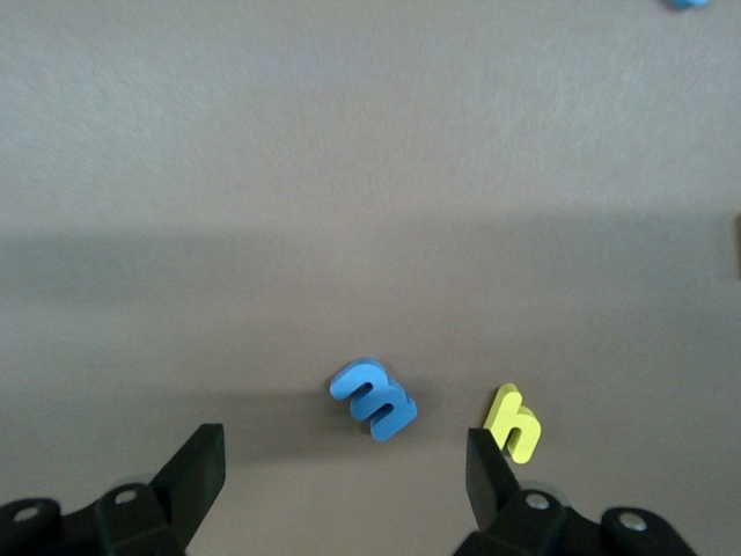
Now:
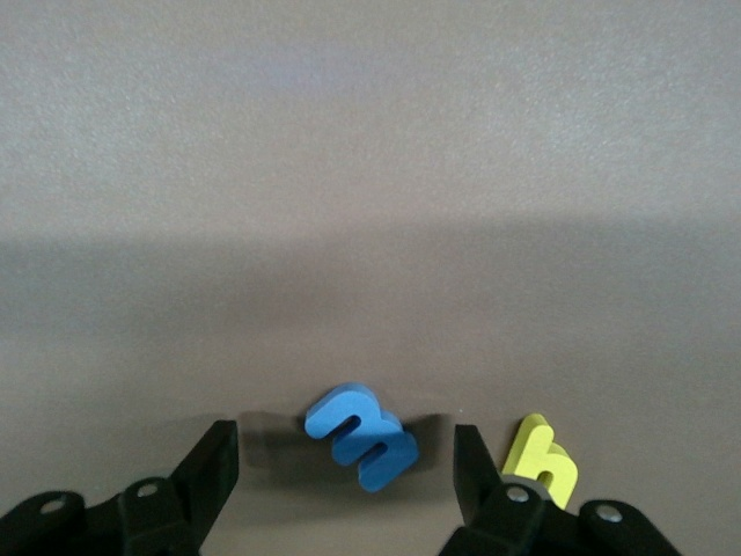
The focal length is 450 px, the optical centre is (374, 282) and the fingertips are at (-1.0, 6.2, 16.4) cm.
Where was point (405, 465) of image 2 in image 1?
[407, 421]
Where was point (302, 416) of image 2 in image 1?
[328, 382]
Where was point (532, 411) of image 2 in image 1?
[506, 381]
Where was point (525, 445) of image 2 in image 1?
[499, 407]
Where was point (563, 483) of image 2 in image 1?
[529, 437]
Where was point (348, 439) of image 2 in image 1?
[363, 401]
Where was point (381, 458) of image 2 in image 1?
[388, 415]
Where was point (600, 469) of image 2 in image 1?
[559, 427]
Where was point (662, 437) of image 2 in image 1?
[610, 403]
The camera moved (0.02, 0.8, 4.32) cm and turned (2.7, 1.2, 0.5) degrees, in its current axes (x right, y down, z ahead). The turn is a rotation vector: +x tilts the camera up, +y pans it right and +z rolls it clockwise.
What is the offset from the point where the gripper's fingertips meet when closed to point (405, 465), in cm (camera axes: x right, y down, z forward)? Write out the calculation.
Same point in image 1: (407, 421)
Lens distortion: small
With the camera's turn undone = (407, 421) rotated by (-2.7, -1.2, -0.5) degrees = (399, 444)
Disparity in y = 444 − 465 = -21 px
Pixels from centre = 444 − 282 = 162 px
Depth = (focal length × move down − pixels from centre × move ahead) / disparity = (450 × 0.8 − 162 × 4.32) / (-21) = (360 − 699.84) / (-21) = -339.84 / (-21) = 16.2 cm
Right of the camera = (x − centre x) × depth / focal length = (405 − 374) × 16.2 / 450 = 1.1 cm
Down from the camera = (y − centre y) × depth / focal length = (465 − 282) × 16.2 / 450 = 6.6 cm
Offset = (right, down, depth) − fingertips = (1.1, 6.6, 16.2) − (-1.0, 6.2, 16.4) = (2.1, 0.4, -0.2) cm
Would closing now pinch that exact spot? maybe
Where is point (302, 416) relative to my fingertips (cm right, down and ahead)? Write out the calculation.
Same point in image 1: (328, 382)
Lens distortion: small
With the camera's turn undone = (328, 382) rotated by (-2.7, -1.2, -0.5) degrees = (319, 405)
Disparity in x = 319 − 302 = 17 px
Pixels from centre = 319 − 374 = -55 px
Depth = (focal length × move right − pixels from centre × move ahead) / disparity = (450 × 0.02 − (-55) × 4.32) / 17 = (9 − (-237.6)) / 17 = 246.6 / 17 = 14.5 cm
Right of the camera = (x − centre x) × depth / focal length = (302 − 374) × 14.5 / 450 = -2.3 cm
Down from the camera = (y − centre y) × depth / focal length = (416 − 282) × 14.5 / 450 = 4.3 cm
Offset = (right, down, depth) − fingertips = (-2.3, 4.3, 14.5) − (-1.0, 6.2, 16.4) = (-1.3, -1.9, -1.9) cm
Would closing now pinch that exact spot? no
